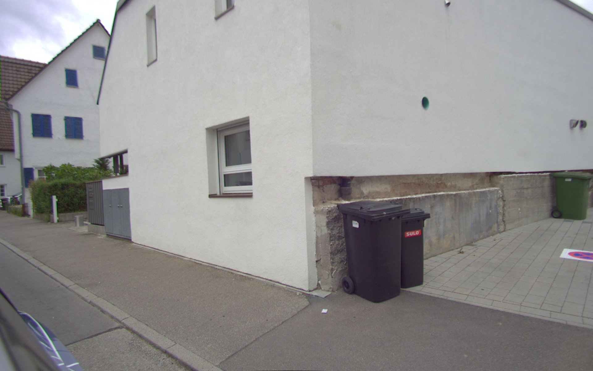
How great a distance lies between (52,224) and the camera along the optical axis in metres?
13.1

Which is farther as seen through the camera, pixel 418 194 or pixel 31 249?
pixel 31 249

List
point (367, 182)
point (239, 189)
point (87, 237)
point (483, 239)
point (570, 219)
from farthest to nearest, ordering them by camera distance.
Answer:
point (87, 237), point (570, 219), point (483, 239), point (239, 189), point (367, 182)

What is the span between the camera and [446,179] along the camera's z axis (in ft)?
17.8

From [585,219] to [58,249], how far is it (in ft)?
39.3

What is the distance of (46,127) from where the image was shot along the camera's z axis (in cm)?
1787

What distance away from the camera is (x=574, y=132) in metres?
8.12

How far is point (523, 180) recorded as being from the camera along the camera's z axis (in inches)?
257

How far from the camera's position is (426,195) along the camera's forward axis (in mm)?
4719

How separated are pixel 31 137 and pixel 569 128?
23.9m

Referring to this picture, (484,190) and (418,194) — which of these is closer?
(418,194)

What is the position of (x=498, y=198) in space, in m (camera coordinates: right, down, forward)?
(4.00, 0.27, 5.97)

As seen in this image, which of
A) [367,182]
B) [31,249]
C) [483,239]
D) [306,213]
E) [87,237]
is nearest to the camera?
[306,213]

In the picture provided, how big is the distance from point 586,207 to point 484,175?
2854mm

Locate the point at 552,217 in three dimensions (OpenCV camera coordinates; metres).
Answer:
(5.98, 0.74, 7.07)

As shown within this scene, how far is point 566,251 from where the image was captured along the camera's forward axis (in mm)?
4644

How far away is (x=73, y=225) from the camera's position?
12.3 m

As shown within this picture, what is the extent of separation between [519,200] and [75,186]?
1647 centimetres

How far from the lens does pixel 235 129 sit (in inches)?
200

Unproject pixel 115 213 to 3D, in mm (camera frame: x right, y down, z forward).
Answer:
(-4696, 742, 8204)

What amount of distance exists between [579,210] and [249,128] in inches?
295

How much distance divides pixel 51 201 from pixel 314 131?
1484 centimetres

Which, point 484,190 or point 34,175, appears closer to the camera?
point 484,190
